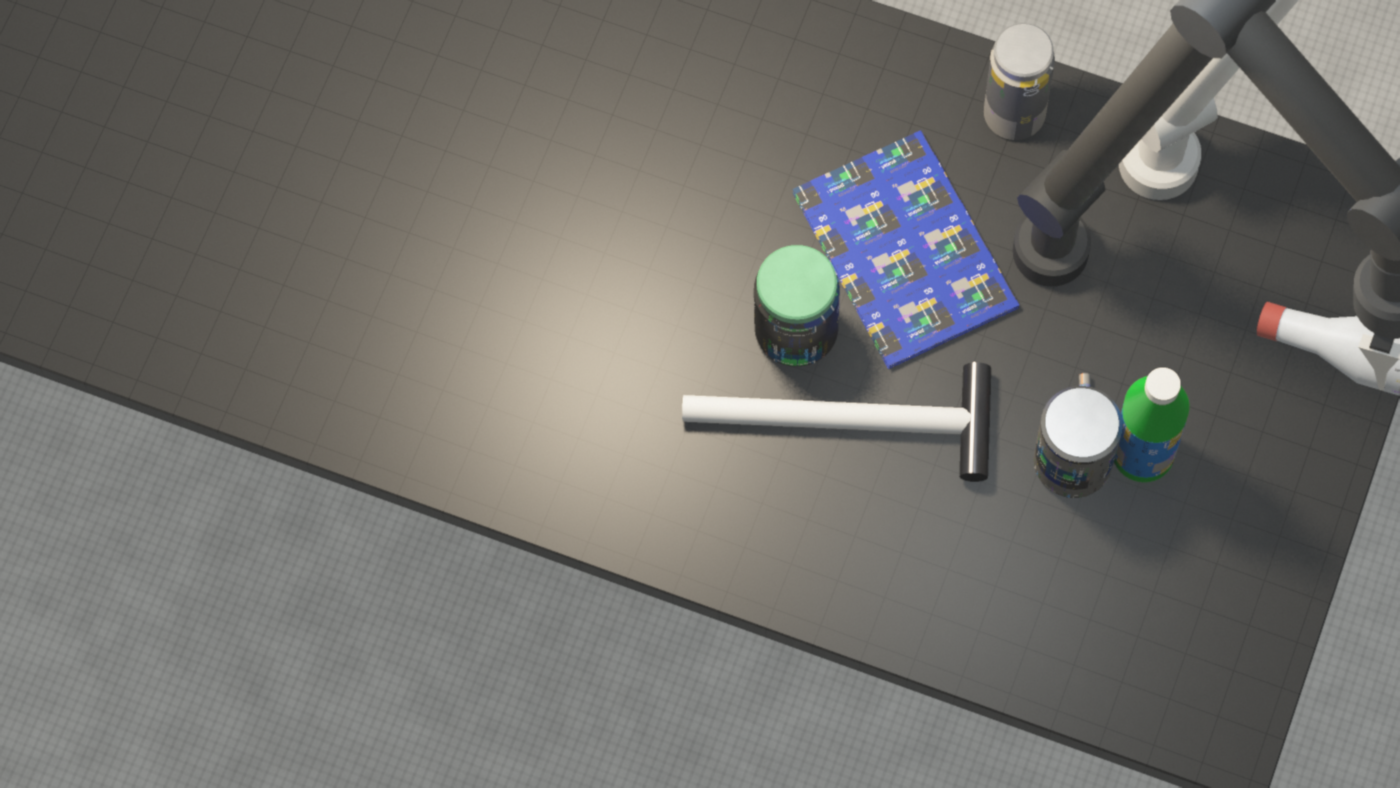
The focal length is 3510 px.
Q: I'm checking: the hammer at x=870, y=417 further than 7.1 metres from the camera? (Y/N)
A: N
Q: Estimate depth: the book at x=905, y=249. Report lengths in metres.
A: 3.36 metres
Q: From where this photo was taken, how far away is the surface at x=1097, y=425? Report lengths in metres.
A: 3.19 metres
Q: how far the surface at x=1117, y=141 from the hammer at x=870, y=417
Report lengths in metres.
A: 0.42 metres
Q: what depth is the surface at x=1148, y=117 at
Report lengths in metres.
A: 2.92 metres
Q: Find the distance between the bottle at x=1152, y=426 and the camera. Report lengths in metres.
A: 3.16 metres
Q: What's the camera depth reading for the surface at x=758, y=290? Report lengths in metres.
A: 3.23 metres
